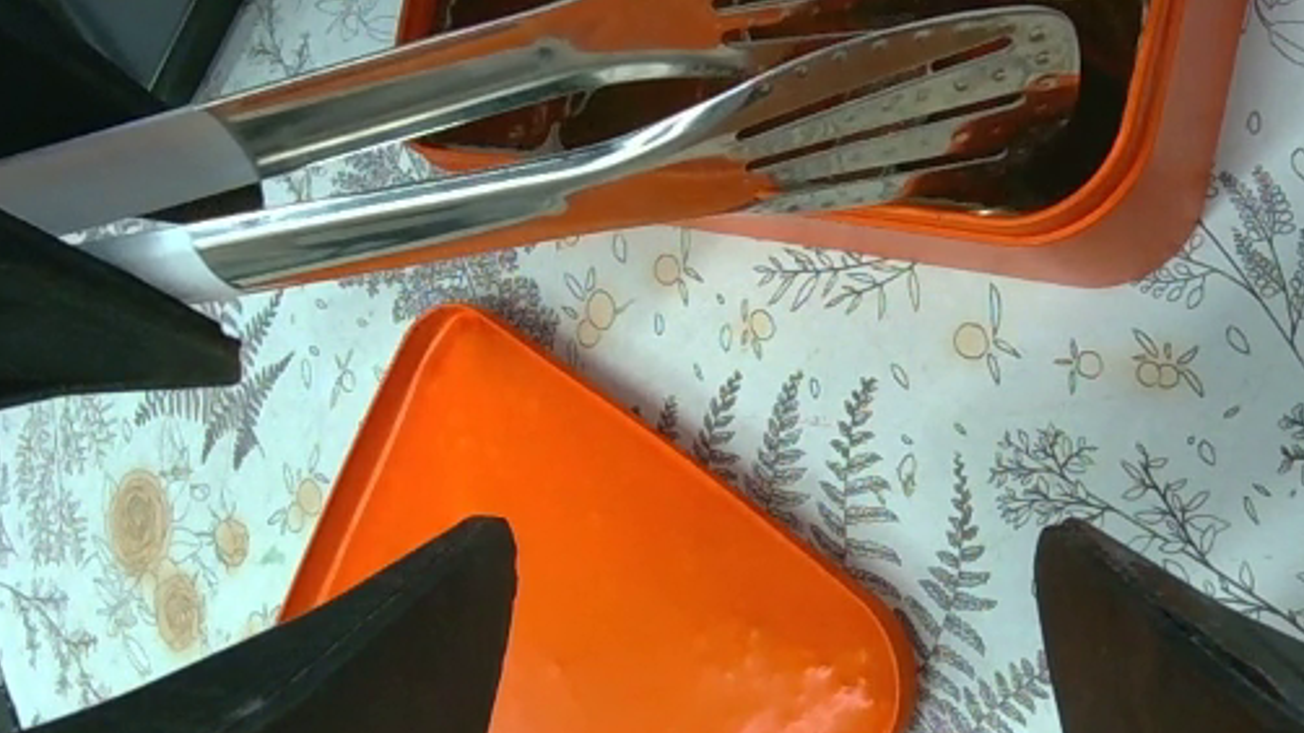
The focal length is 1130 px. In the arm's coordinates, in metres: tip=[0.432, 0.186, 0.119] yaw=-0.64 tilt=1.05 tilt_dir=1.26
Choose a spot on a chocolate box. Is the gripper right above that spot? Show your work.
Chocolate box: at (1188, 3)
Spot straight below the gripper: (1031, 528)
Offset right in the image ≈ 0.046 m
Offset up in the image ≈ 0.089 m
Image right, in the arm's axes = (cos(yaw), sin(yaw)) = (cos(-0.64), sin(-0.64)) = (0.802, -0.597)
Image up, in the arm's axes = (-sin(yaw), cos(yaw)) = (0.597, 0.802)
Move = offset right × image right + offset up × image up = 0.046 × (0.802, -0.597) + 0.089 × (0.597, 0.802) = (0.090, 0.044) m
Target = tip + move = (0.432, 0.186) + (0.090, 0.044) = (0.522, 0.230) m
Distance to move = √(0.090² + 0.044²) = 0.100 m
Lined up (within 0.02 m)? 0.100 ≥ 0.02, so no
